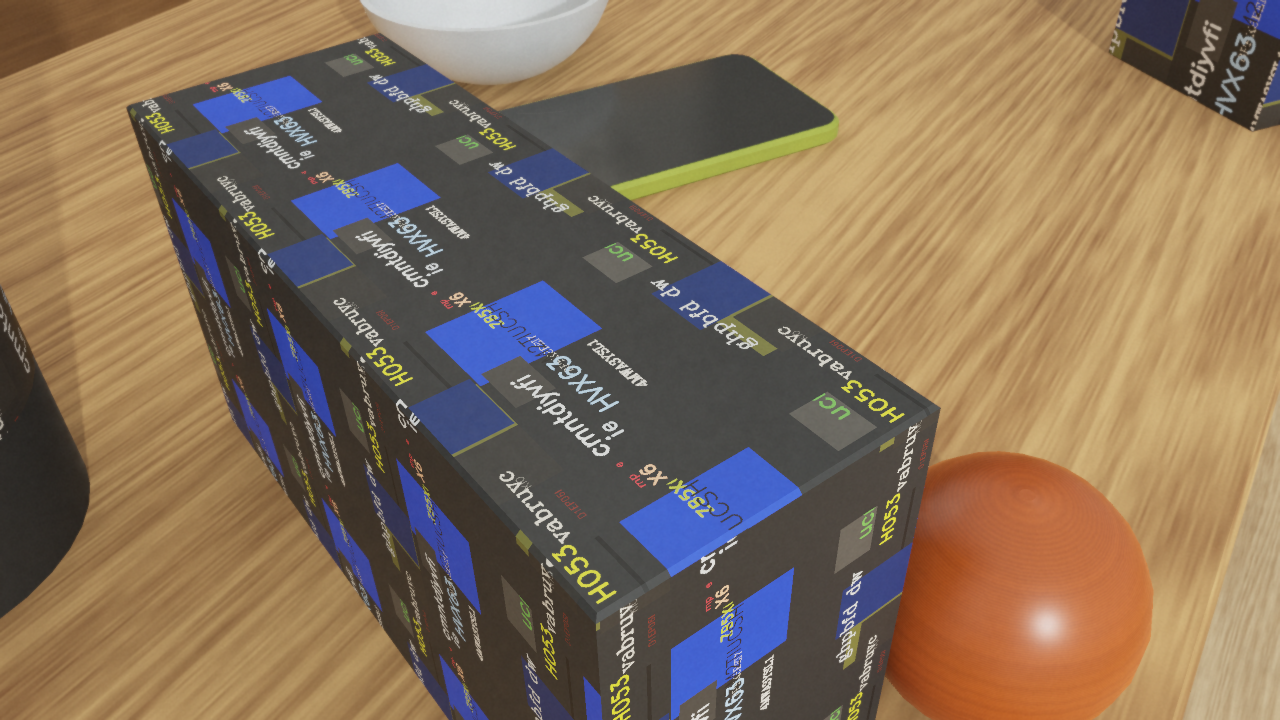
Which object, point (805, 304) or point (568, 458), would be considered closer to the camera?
point (568, 458)

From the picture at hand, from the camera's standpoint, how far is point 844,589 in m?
0.18

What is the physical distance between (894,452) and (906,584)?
52 mm

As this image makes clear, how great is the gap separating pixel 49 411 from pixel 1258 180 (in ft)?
1.31

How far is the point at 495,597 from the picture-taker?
0.17m

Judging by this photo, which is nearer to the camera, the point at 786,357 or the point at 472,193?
the point at 786,357

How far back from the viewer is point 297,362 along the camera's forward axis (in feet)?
0.69

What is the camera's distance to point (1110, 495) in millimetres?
280

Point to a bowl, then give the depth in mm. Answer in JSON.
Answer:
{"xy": [487, 46], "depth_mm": 431}

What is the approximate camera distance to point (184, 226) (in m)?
0.25

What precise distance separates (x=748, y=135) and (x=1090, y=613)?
25.9 centimetres

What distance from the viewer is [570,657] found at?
0.15m

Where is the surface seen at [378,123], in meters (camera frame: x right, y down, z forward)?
(-0.056, -0.051, 0.237)

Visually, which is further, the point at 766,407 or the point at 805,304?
the point at 805,304

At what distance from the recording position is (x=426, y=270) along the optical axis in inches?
7.63

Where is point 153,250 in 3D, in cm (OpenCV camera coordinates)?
(-16.6, -3.7, 37.6)

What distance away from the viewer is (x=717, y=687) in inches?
6.51

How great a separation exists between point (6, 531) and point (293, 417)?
77 millimetres
